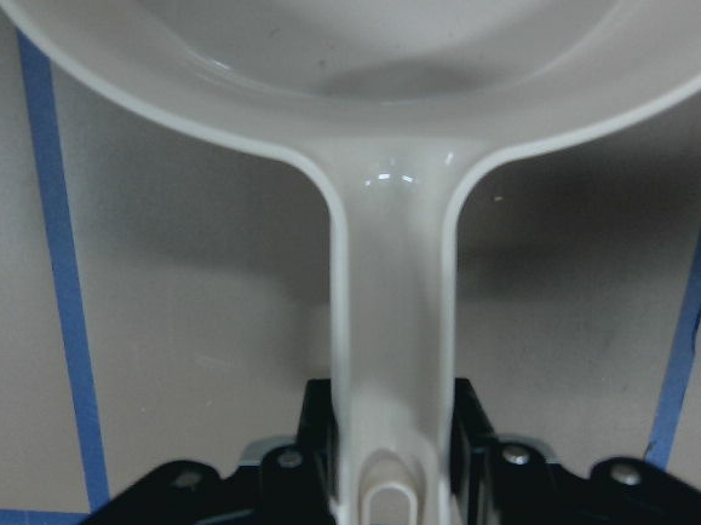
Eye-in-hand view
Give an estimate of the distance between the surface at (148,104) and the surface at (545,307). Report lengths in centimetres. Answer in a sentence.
The 3D distance between the surface at (148,104) and the surface at (545,307) comes to 15.4 cm.

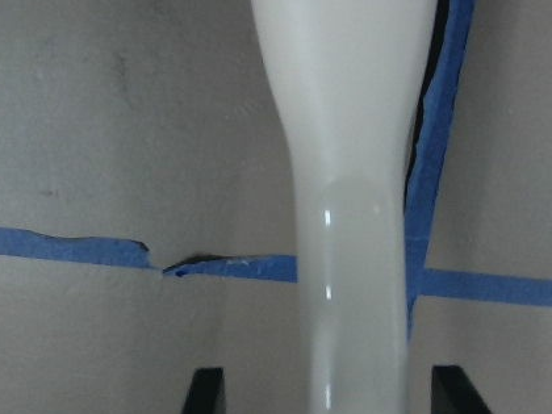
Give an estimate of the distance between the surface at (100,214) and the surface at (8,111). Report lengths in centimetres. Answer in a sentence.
The 3D distance between the surface at (100,214) and the surface at (8,111) comes to 4.1 cm.

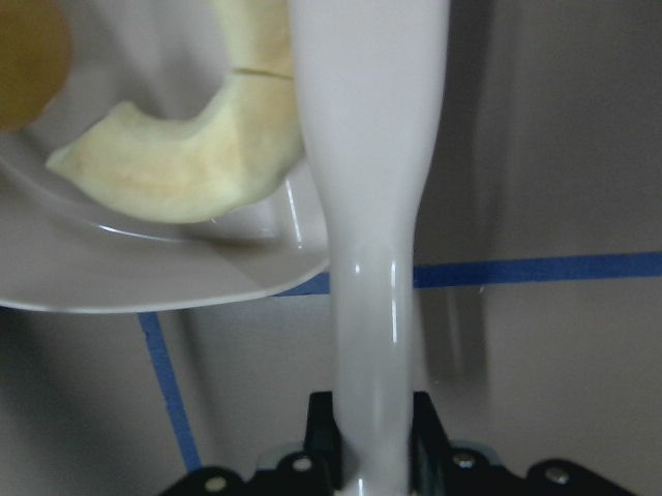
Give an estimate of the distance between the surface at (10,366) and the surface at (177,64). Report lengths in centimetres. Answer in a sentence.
The 3D distance between the surface at (10,366) and the surface at (177,64) comes to 18.7 cm.

